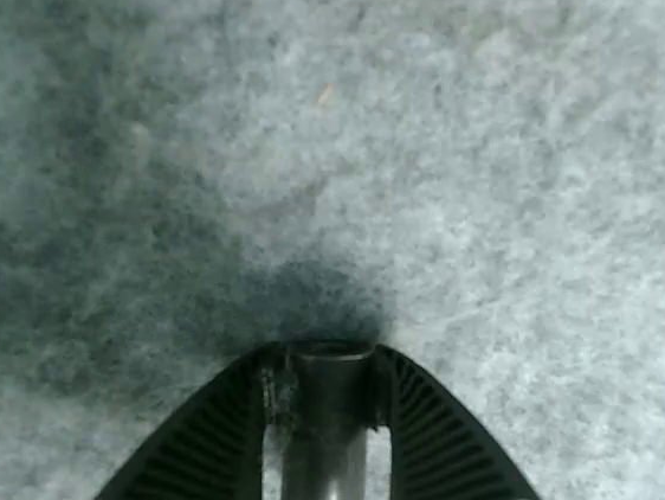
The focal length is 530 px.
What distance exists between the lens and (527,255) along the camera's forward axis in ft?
0.353

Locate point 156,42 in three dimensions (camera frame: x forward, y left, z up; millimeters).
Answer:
(102, 33, 39)

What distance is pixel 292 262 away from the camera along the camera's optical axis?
4.30 inches

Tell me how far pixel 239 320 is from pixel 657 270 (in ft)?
0.285

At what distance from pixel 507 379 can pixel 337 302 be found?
4.1cm

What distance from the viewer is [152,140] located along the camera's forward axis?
4.12 inches

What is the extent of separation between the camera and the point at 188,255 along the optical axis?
0.109 meters

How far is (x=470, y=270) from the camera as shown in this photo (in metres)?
0.109

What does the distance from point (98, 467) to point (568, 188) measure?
0.377 feet

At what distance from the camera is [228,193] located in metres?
0.106

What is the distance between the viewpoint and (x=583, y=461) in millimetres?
117

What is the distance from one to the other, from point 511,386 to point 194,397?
0.067 meters

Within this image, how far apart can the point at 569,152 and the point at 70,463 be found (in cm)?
12.3

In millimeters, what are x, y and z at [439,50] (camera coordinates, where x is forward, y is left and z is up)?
(102, -21, 38)

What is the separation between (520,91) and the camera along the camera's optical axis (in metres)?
0.103

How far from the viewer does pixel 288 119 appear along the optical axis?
0.103 metres

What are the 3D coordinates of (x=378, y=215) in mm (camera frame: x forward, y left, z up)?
(107, -9, 7)

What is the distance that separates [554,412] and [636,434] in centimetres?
1.9
